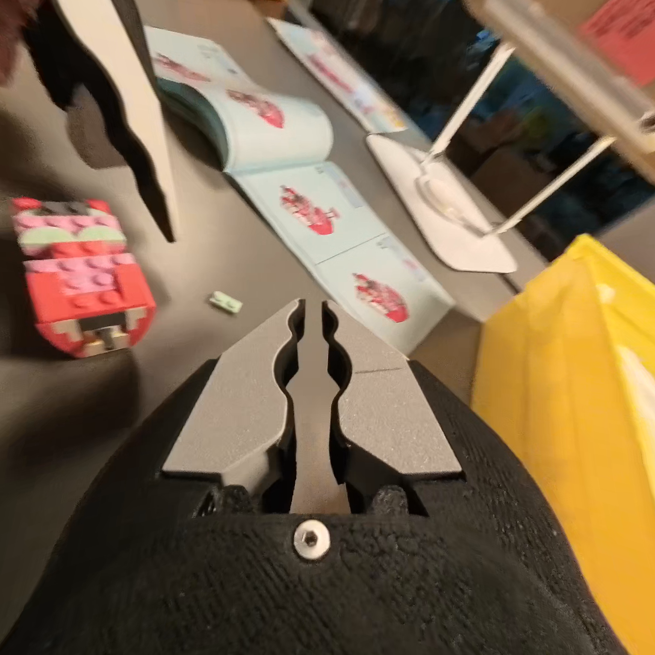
**For the spot at pixel <635, 79> and the spot at pixel <21, 427>, which is farther from the camera? Use a full sentence.**
In terms of distance to the camera, between the spot at pixel <635, 79> and the spot at pixel <21, 427> the larger belongs to the spot at pixel <635, 79>.

**Figure out whether the spot at pixel <69, 428> or the spot at pixel <431, 58> is nearer the camera. Use a full sentence.**
Looking at the spot at pixel <431, 58> and the spot at pixel <69, 428>, what sits nearer the lens is the spot at pixel <69, 428>.

**What is the Euclidean distance between the spot at pixel <79, 99> and the spot at pixel <641, 405>? A rough figure will do. Use a full sentence.**
Between the spot at pixel <79, 99> and the spot at pixel <641, 405>, the distance is 31cm.

**How far back from the lens is the spot at pixel <641, 405>? A rough figure will do. Use a full sentence.**
The distance from the camera to the spot at pixel <641, 405> is 16cm.

**Next, the distance between the spot at pixel <635, 79> and the spot at pixel <579, 452>. A rough figure will do. Use a full sentence.**
Measured in 3D, the distance from the spot at pixel <635, 79> to the spot at pixel <579, 452> is 32cm.

**Give me the range from the camera to the spot at pixel <79, 99>. A rough figure will do. Use a full sentence.**
The distance between the lens and the spot at pixel <79, 99> is 14cm.

